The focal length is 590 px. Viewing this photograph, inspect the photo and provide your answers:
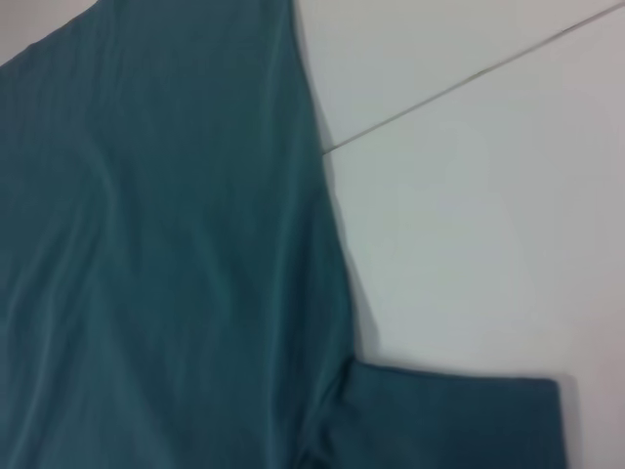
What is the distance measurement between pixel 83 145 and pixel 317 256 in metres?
0.239

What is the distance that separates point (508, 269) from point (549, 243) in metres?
0.019

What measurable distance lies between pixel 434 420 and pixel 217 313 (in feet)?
0.403

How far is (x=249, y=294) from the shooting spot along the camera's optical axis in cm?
29.2

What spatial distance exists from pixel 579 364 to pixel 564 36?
0.161m

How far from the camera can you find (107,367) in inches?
12.30

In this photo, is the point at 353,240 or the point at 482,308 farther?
the point at 353,240

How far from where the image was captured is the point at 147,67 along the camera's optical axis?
447 mm

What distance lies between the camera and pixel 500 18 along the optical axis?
0.310 m

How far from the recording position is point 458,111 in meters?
0.292

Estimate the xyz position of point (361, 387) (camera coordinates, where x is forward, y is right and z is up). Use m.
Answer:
(0.241, 0.018, -0.061)

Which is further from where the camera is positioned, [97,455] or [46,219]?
[46,219]

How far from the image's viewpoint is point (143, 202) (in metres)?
0.368

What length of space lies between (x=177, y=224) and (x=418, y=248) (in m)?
0.151

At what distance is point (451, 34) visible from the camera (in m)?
0.320

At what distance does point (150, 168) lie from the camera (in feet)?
1.256

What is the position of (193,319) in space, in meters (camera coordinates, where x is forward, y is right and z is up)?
(0.301, -0.063, -0.042)

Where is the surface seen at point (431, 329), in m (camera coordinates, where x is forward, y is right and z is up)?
(0.241, 0.046, -0.038)

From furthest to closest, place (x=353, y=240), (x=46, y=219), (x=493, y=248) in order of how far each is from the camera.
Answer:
(x=46, y=219)
(x=353, y=240)
(x=493, y=248)

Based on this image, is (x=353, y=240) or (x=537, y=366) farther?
(x=353, y=240)

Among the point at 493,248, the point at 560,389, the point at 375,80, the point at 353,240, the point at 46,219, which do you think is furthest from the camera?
the point at 46,219

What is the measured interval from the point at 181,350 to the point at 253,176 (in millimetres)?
103

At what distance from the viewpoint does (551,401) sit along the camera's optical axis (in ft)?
0.677
